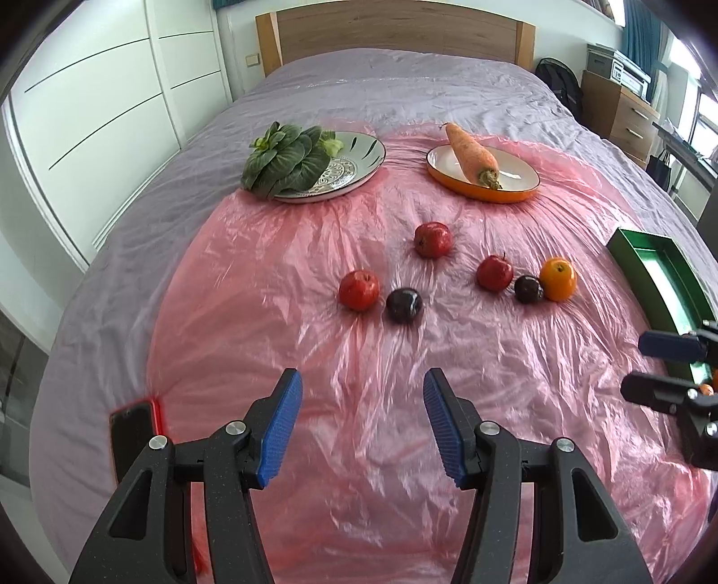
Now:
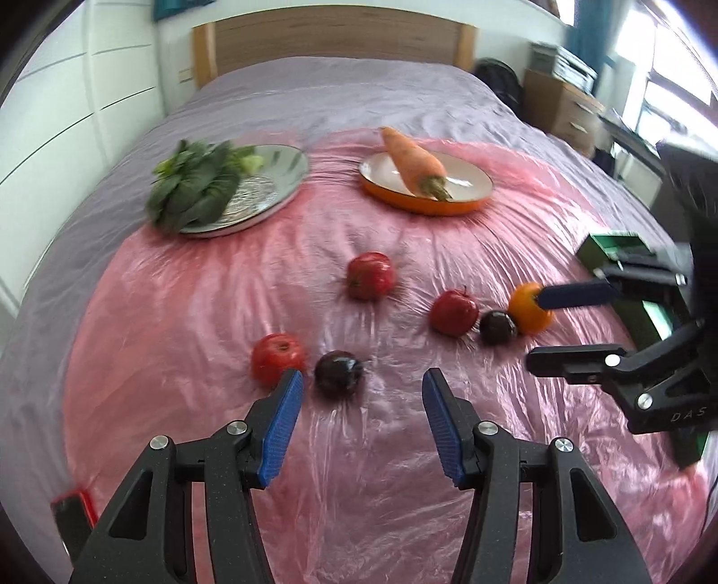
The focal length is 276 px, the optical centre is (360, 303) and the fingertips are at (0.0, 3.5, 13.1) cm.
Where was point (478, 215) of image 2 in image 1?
[523, 204]
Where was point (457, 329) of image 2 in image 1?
[496, 285]
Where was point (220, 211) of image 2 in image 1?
[312, 182]
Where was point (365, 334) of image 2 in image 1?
[426, 280]
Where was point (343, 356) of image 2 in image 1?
[409, 290]
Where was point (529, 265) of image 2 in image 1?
[561, 248]
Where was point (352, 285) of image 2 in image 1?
[418, 245]
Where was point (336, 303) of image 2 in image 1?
[406, 256]
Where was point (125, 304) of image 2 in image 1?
[229, 245]
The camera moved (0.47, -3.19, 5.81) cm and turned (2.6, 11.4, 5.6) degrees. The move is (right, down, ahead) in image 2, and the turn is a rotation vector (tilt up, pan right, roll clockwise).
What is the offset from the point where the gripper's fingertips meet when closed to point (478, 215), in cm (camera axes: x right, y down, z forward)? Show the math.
Match in image 1: (523, 204)
Lens distortion: too large to triangulate
Depth by eye ~ 28.0 cm
Right of the camera ~ 13.4 cm
Down from the camera ~ -9.9 cm
Offset = (right, down, depth) - fingertips = (13.4, -9.9, 28.0) - (0.0, 3.5, 13.1) = (13.4, -13.4, 14.9) cm
If I closed now, would that point be between the fingertips? no
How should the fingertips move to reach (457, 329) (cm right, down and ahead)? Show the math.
Match in image 1: (496, 285)
Lens distortion: too large to triangulate
Depth by eye ~ 17.6 cm
Right of the camera ~ 6.5 cm
Down from the camera ~ 1.7 cm
Offset = (right, down, depth) - fingertips = (6.5, 1.7, 17.6) - (0.0, 3.5, 13.1) = (6.5, -1.8, 4.5) cm
If I closed now, would that point be between the fingertips? no
